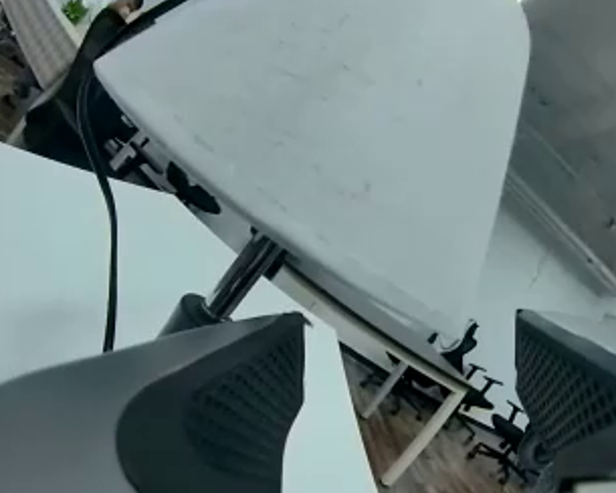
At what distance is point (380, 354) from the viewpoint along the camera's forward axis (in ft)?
11.582

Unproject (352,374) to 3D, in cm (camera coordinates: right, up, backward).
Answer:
(40.0, -133.5, -319.8)

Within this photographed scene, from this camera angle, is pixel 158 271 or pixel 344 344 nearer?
pixel 158 271

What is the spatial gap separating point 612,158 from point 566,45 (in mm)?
1651

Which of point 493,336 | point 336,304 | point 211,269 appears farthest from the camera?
point 493,336

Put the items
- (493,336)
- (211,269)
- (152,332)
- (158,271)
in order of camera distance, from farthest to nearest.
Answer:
(493,336) → (211,269) → (158,271) → (152,332)

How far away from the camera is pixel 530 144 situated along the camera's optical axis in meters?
2.988

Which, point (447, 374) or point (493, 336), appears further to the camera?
point (493, 336)

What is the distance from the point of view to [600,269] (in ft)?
9.154

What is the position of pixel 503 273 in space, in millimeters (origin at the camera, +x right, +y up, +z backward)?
(2368, -459, -3339)

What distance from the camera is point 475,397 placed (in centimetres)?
284.3

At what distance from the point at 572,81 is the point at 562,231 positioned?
1.828m

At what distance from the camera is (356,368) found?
3410 mm

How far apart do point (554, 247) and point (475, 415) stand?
7.980 ft

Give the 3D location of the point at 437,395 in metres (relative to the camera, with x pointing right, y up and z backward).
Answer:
(1.302, -1.717, -3.177)

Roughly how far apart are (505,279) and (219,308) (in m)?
4.035

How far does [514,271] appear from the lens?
3329 millimetres

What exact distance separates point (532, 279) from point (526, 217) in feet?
2.802

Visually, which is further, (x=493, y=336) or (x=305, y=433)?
(x=493, y=336)

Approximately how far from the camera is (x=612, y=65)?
58.30 inches

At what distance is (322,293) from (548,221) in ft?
10.692

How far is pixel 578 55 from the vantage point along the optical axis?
1695 mm

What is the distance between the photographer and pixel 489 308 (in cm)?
337.7
